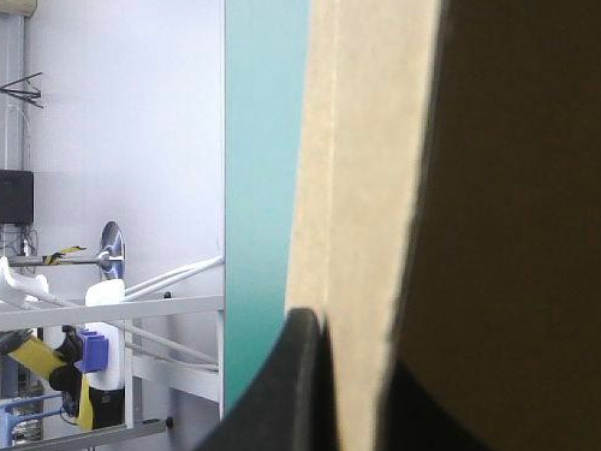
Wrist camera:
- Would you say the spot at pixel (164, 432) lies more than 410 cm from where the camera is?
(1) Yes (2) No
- (2) No
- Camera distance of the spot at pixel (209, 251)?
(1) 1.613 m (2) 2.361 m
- (2) 2.361 m
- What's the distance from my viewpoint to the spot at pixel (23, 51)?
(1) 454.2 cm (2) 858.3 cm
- (1) 454.2 cm
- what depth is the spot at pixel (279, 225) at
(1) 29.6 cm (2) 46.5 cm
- (2) 46.5 cm
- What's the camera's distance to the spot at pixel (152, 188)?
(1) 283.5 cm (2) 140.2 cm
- (1) 283.5 cm
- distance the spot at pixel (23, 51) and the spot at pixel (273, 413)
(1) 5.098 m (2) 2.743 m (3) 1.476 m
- (1) 5.098 m
